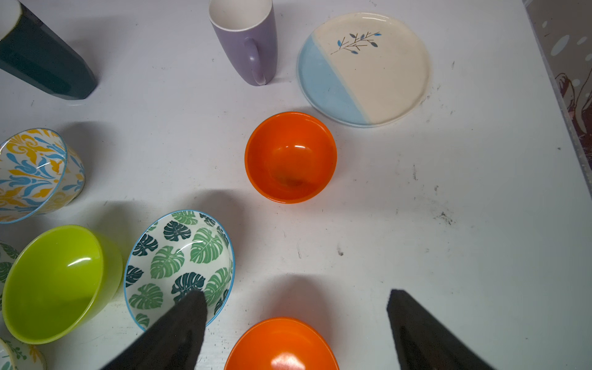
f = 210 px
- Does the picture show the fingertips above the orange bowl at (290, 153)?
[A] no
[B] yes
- [A]
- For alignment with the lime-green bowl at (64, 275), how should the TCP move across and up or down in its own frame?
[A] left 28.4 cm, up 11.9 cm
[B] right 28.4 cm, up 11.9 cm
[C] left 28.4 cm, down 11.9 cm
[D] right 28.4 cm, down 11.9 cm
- [C]
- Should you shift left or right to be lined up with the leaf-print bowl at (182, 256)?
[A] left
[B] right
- [A]
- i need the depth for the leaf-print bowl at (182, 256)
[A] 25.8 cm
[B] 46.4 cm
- [A]
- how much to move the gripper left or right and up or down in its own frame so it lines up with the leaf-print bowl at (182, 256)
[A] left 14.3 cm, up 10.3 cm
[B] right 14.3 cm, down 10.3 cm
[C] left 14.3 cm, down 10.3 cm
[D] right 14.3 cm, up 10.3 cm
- [C]
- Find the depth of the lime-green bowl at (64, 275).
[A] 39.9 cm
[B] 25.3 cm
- [B]
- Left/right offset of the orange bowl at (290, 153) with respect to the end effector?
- left 0.9 cm
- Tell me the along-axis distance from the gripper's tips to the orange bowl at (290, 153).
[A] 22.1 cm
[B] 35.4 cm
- [A]
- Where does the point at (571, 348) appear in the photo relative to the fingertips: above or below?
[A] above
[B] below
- [B]
